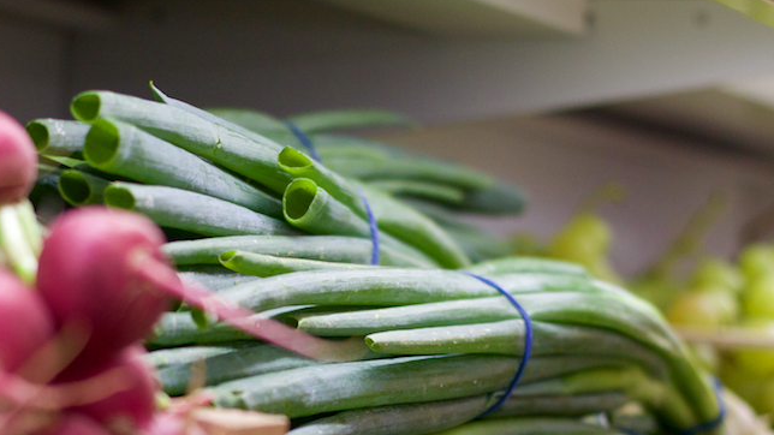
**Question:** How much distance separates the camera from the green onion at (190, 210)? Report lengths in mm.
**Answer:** 515

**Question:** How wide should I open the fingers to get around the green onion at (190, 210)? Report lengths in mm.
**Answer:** 12

